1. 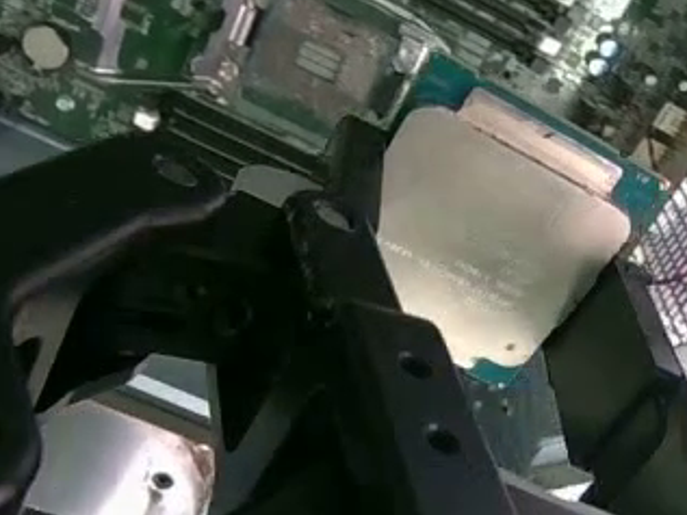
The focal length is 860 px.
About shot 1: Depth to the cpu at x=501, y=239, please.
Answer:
Approx. 14.7 cm
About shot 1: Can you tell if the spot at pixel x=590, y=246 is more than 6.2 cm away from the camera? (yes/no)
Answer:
Yes
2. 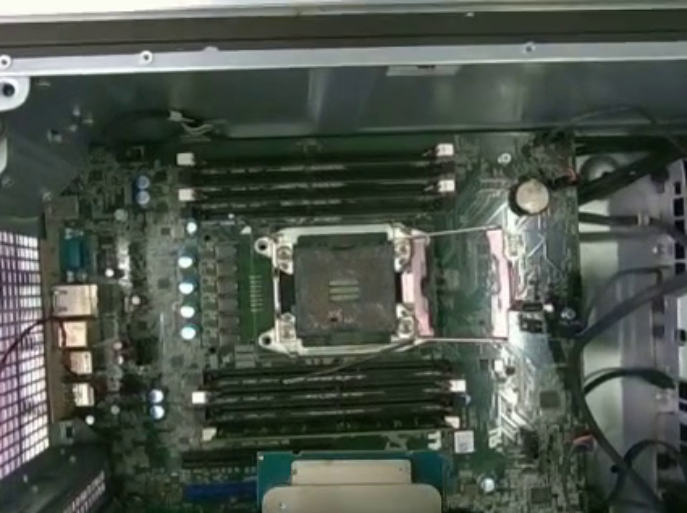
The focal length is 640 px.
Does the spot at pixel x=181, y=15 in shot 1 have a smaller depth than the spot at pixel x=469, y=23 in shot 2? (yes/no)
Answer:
No
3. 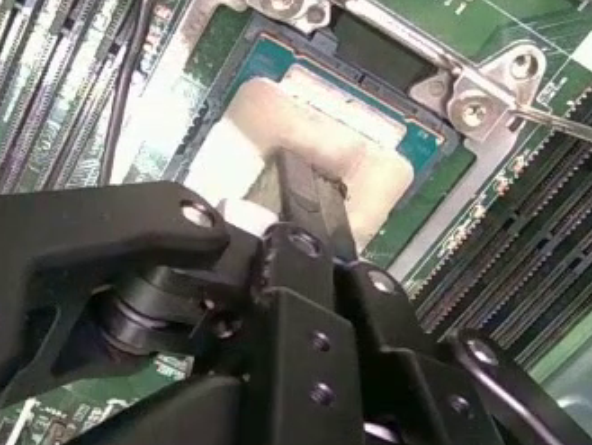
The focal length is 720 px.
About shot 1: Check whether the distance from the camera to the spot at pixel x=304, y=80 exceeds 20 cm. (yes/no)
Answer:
Yes
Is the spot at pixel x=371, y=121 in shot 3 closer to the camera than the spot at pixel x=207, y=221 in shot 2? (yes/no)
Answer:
Yes
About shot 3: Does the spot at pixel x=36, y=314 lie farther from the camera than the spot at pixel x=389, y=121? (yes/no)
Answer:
No
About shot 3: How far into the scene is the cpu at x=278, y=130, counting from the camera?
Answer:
Approx. 15.2 cm
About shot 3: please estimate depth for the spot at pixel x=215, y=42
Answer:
Approx. 14.8 cm
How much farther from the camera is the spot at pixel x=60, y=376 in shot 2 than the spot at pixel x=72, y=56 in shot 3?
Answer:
19.6 cm
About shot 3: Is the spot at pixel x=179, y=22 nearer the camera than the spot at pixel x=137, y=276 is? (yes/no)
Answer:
No
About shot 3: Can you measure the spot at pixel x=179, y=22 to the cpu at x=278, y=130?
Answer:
Approx. 3.0 cm
